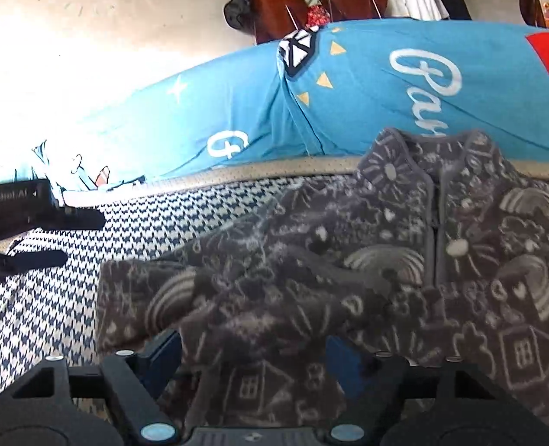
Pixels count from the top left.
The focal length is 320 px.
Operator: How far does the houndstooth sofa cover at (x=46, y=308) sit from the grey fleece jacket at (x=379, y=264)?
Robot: 15.8 inches.
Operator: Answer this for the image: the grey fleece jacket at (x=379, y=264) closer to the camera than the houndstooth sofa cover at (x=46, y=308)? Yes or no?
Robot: Yes.
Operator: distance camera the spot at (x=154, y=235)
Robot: 15.3 inches.
